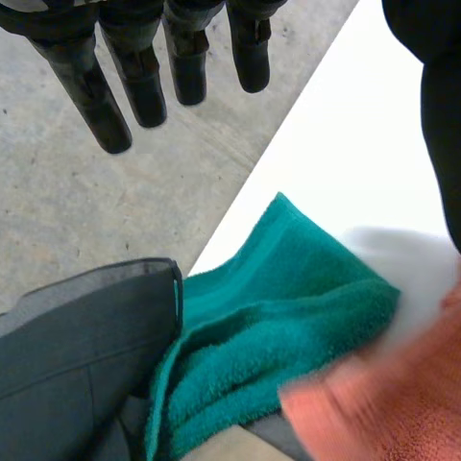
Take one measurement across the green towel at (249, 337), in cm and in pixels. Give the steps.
True size ≈ 16.9 cm
Opposite edges: (145, 434), (346, 248)
Size in pixels = √((346 - 145)² + (434 - 248)²) = 274 px
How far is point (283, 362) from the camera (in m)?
0.19
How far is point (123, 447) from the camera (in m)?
0.18
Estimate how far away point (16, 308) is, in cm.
23.2
